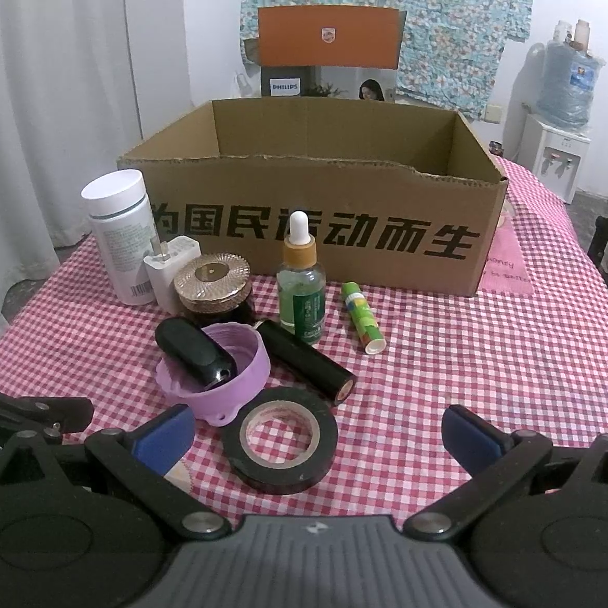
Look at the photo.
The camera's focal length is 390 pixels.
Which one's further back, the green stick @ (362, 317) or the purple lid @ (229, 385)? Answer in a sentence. Ranking the green stick @ (362, 317) and the purple lid @ (229, 385) by depth, the farther comes out as the green stick.
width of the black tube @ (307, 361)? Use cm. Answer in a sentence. To grasp the black tube @ (307, 361), the gripper must open about 2.1 cm.
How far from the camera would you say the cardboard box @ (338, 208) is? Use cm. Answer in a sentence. The cardboard box @ (338, 208) is at a depth of 26.6 cm.
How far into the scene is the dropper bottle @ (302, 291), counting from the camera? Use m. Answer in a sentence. The camera sees the dropper bottle @ (302, 291) at a depth of 0.234 m.
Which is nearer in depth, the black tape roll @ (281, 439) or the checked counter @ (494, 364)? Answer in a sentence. Depth-wise, of the black tape roll @ (281, 439) and the checked counter @ (494, 364), the nearer is the black tape roll.
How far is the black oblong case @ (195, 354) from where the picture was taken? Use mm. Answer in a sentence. In camera coordinates, the black oblong case @ (195, 354) has a depth of 225 mm.
